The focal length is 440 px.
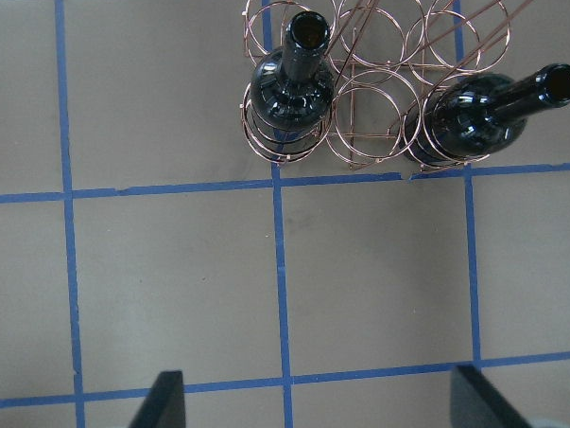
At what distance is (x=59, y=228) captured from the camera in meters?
0.510

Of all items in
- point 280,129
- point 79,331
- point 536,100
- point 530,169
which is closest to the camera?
point 536,100

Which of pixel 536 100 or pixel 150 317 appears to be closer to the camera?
pixel 536 100

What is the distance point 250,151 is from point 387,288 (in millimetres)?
236

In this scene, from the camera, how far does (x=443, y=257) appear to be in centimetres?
54.1

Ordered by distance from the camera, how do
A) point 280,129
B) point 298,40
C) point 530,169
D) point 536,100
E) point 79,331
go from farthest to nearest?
point 530,169
point 79,331
point 280,129
point 536,100
point 298,40

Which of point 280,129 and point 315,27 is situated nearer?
point 315,27

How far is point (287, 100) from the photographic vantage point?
34.8 centimetres

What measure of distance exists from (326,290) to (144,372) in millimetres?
238

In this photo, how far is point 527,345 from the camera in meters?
0.548

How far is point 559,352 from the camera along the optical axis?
1.809 ft

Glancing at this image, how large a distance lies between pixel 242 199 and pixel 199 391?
9.25 inches

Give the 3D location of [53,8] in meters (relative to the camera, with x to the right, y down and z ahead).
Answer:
(-0.271, -0.240, 0.508)

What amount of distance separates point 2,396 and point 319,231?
0.418 meters

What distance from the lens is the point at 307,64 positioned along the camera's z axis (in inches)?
11.54

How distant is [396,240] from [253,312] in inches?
7.65

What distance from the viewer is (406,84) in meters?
0.538

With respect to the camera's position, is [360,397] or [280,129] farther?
[360,397]

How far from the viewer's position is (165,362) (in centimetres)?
51.9

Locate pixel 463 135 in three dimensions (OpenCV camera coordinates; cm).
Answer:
(15.7, -6.8, 38.2)

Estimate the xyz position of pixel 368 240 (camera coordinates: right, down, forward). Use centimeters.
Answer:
(10.2, 3.3, 53.4)

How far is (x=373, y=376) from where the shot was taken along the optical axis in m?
0.535

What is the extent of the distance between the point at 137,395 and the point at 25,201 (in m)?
0.263
